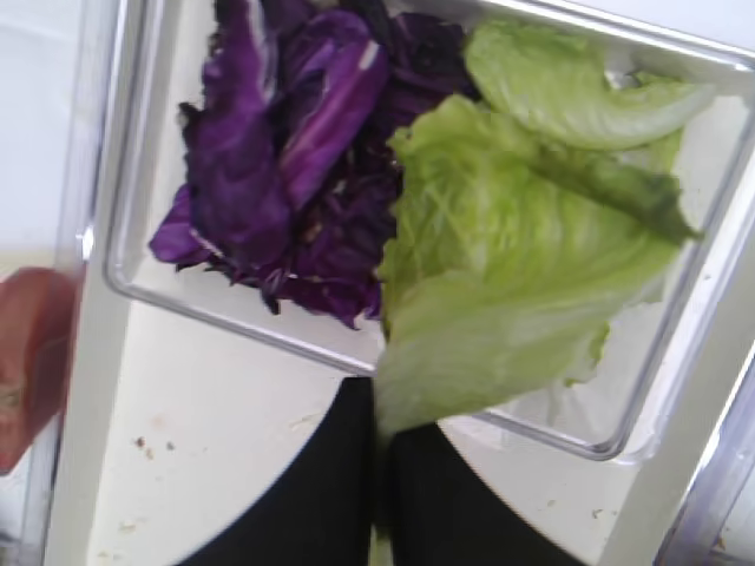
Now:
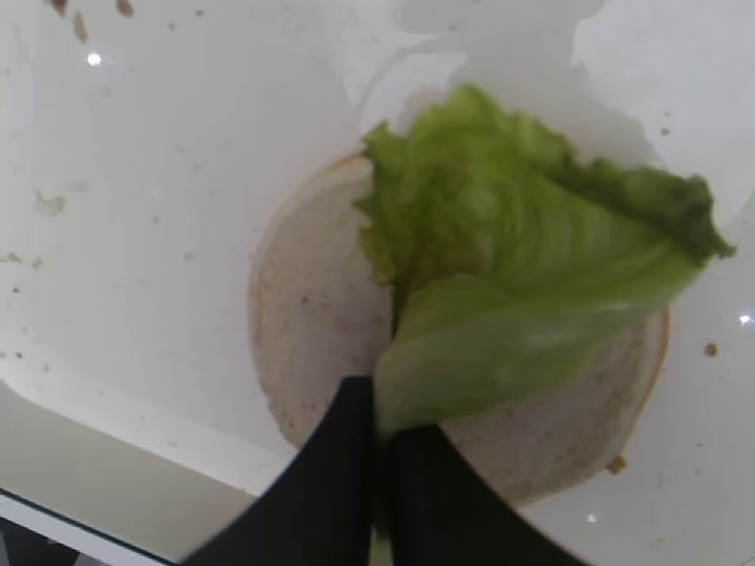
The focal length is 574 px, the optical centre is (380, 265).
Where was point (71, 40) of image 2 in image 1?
[140, 461]
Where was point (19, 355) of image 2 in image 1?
out of view
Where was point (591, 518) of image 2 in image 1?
out of view
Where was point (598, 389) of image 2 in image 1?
out of view
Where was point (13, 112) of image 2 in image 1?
[108, 490]
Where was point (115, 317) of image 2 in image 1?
out of view
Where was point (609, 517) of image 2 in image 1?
out of view
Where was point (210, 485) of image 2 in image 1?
out of view
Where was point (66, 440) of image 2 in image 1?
out of view
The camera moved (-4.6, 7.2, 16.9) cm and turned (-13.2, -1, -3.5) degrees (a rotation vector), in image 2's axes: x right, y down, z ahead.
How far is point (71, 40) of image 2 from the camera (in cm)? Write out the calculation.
Match in image 1: (140, 461)
Lens distortion: small
Without the rotation = (140, 461) rotated by (13.2, 1, 3.5) degrees = (155, 307)
Disparity in y = 307 - 40 = 267 px
Pixels from centre = 307 - 265 = 42 px
Depth = (focal length * move down - pixels from centre * move ahead) / disparity = (574 * 7.2 - 42 * 16.9) / 267 = (4132.8 - 709.8) / 267 = 3423 / 267 = 12.8 cm
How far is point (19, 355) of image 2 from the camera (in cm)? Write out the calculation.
Match in image 1: out of view, so can't triangulate
Depth by eye ~ 17.4 cm
